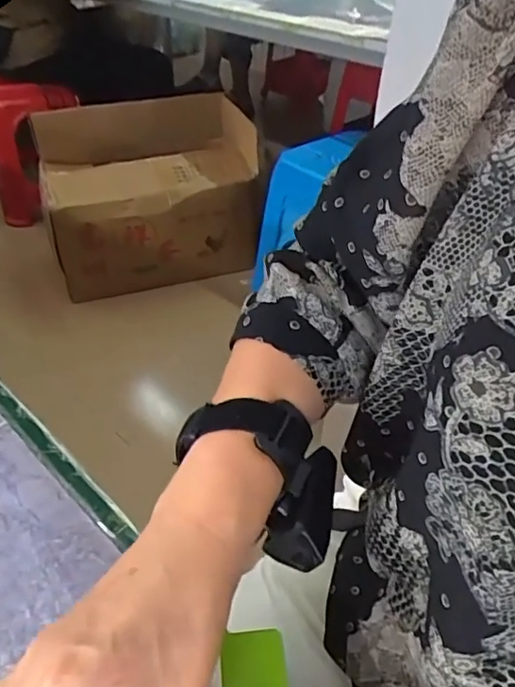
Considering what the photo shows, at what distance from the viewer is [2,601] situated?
0.296 meters

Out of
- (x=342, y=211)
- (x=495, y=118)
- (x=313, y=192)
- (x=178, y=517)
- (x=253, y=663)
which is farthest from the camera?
(x=313, y=192)

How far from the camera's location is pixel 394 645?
1.054 feet

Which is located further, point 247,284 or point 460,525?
point 247,284

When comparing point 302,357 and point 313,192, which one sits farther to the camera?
point 313,192

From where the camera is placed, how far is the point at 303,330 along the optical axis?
0.316 m

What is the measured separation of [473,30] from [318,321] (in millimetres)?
158

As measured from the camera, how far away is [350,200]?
0.306 meters

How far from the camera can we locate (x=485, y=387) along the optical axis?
0.198 metres

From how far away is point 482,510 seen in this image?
20.8 centimetres

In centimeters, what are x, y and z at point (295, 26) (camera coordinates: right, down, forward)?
(10.0, -83.0, 144.3)

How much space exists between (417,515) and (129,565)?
132 mm

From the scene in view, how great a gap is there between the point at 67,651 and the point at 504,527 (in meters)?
0.169

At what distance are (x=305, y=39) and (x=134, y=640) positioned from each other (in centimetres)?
161.0

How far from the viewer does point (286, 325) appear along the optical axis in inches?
12.45

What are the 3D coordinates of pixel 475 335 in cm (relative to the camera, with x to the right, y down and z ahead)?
(8.1, -0.3, 20.4)

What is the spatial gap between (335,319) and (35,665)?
217 millimetres

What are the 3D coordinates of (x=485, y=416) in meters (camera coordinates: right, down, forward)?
(0.083, 0.026, 0.199)

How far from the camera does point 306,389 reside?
0.308 m

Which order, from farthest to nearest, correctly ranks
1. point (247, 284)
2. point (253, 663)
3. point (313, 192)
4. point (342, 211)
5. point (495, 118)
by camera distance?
point (247, 284)
point (313, 192)
point (342, 211)
point (253, 663)
point (495, 118)

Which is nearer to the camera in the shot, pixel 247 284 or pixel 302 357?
pixel 302 357

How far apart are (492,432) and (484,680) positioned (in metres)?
0.117

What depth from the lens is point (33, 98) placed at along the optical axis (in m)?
2.037
